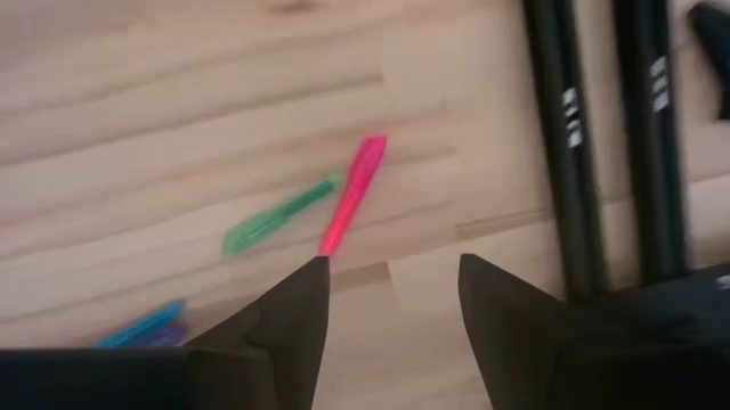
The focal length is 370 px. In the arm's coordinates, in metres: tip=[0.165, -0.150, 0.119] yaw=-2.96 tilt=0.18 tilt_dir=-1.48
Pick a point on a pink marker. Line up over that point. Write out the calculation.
Pink marker: pixel (353, 195)
Spot straight below the gripper: (374, 196)
Gap right in the picture ≈ -0.015 m
Gap up in the picture ≈ 0.003 m
Picture right, in the arm's axes = (cos(yaw), sin(yaw)) = (cos(-2.96), sin(-2.96)) = (-0.984, -0.181)
Picture up, in the arm's axes = (-sin(yaw), cos(yaw)) = (0.181, -0.984)
Move = gap right · picture right + gap up · picture up = -0.015 · (-0.984, -0.181) + 0.003 · (0.181, -0.984) = (0.015, 0.000) m
Goal = tip + move = (0.165, -0.150) + (0.015, 0.000) = (0.180, -0.150) m
Distance to move = √(0.015² + 0.000²) = 0.015 m
Lined up before the move (within 0.02 m)? 0.015 < 0.02, so yes
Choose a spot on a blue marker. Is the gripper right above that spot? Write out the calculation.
Blue marker: pixel (144, 325)
Spot straight below the gripper: (374, 196)
Gap right in the picture ≈ -0.154 m
Gap up in the picture ≈ -0.085 m
Picture right, in the arm's axes = (cos(yaw), sin(yaw)) = (cos(-2.96), sin(-2.96)) = (-0.984, -0.181)
Picture up, in the arm's axes = (-sin(yaw), cos(yaw)) = (0.181, -0.984)
Move = gap right · picture right + gap up · picture up = -0.154 · (-0.984, -0.181) + (-0.085) · (0.181, -0.984) = (0.136, 0.112) m
Goal = tip + move = (0.165, -0.150) + (0.136, 0.112) = (0.301, -0.038) m
Distance to move = √(0.136² + 0.112²) = 0.176 m
Lined up (within 0.02 m)? 0.176 ≥ 0.02, so no
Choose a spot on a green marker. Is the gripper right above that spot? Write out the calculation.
Green marker: pixel (280, 216)
Spot straight below the gripper: (374, 196)
Gap right in the picture ≈ -0.063 m
Gap up in the picture ≈ -0.013 m
Picture right, in the arm's axes = (cos(yaw), sin(yaw)) = (cos(-2.96), sin(-2.96)) = (-0.984, -0.181)
Picture up, in the arm's axes = (-sin(yaw), cos(yaw)) = (0.181, -0.984)
Move = gap right · picture right + gap up · picture up = -0.063 · (-0.984, -0.181) + (-0.013) · (0.181, -0.984) = (0.060, 0.024) m
Goal = tip + move = (0.165, -0.150) + (0.060, 0.024) = (0.225, -0.126) m
Distance to move = √(0.060² + 0.024²) = 0.065 m
Lined up (within 0.02 m)? 0.065 ≥ 0.02, so no
